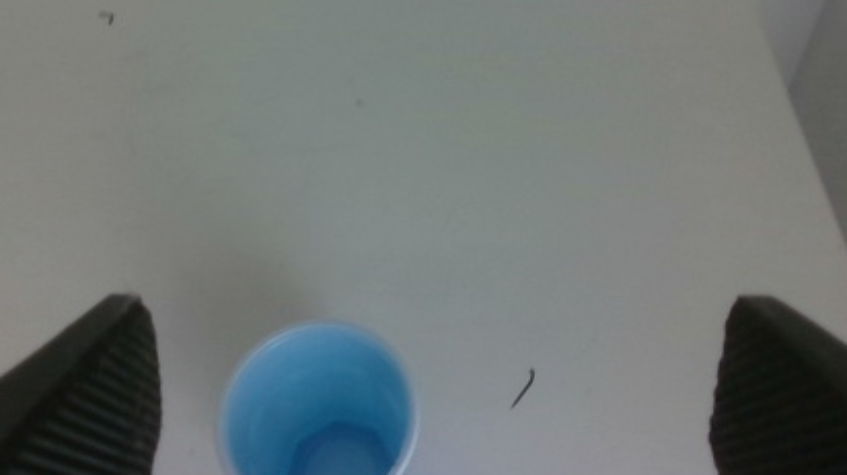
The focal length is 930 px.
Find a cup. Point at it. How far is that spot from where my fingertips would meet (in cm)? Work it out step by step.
Where the fingertips would meet: at (434, 366), depth ~ 11.9 cm
Cup: at (319, 410), depth ~ 38.2 cm
Forward = object depth - fingertip depth = 38.2 - 11.9 = 26.3 cm
Right of the fingertips ~ -3.1 cm
Down from the fingertips ~ 8.9 cm
Total distance = sqrt(forward**2 + right**2 + down**2) = sqrt(26.3**2 + (-3.1)**2 + 8.9**2) = 27.9 cm
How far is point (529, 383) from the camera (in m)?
0.402
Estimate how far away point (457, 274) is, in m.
0.436
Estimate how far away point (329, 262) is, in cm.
44.5
